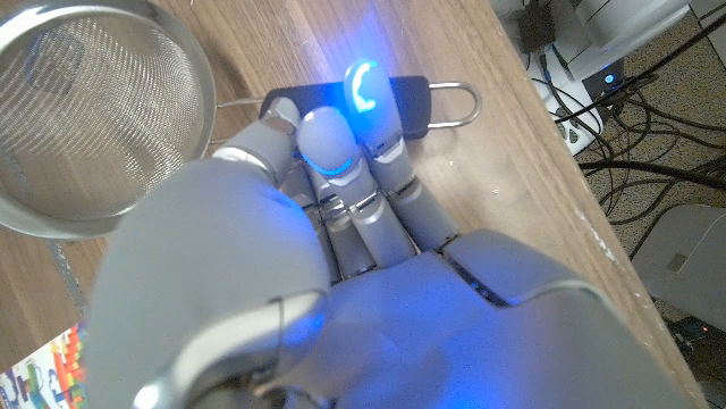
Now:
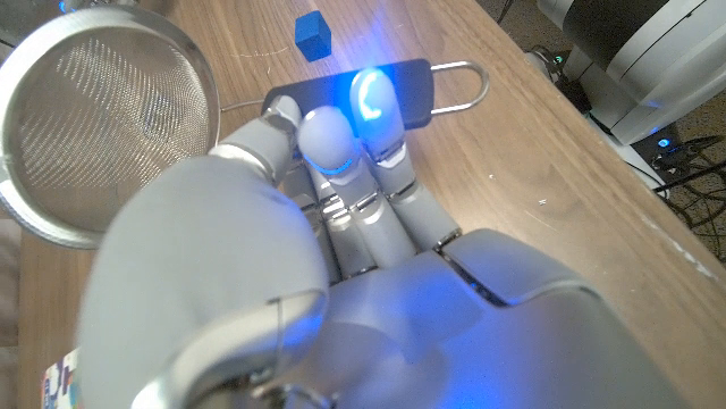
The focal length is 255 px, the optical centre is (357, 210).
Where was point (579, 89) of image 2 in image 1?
[547, 13]
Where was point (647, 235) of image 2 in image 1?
[575, 225]
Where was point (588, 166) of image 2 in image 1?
[540, 158]
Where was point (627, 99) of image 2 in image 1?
[589, 33]
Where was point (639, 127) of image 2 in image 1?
[592, 65]
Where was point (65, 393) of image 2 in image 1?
[26, 400]
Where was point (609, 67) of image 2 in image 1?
[579, 6]
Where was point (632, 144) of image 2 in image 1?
[583, 80]
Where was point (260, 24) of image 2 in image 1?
out of view
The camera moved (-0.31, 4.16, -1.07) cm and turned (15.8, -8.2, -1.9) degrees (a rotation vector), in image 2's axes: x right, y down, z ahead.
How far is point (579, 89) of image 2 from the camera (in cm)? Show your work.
Same point in image 1: (547, 13)
Lens distortion: small, but non-square pixels can throw off triangulation
Depth ≈ 66.5 cm
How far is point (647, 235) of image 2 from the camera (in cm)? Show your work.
Same point in image 1: (575, 225)
Lens distortion: small
With the camera's turn undone = (575, 225) rotated by (-15.8, 8.2, 1.9) degrees = (664, 317)
Shift in y = 317 - 235 = 82 px
Pixels from centre = 317 - 210 = 107 px
Depth = (focal length × move down - pixels from centre × move ahead) / shift = (255 × 4.16 - 107 × (-1.07)) / 82 = (1060.8 - (-114.49)) / 82 = 1175.29 / 82 = 14.3 cm
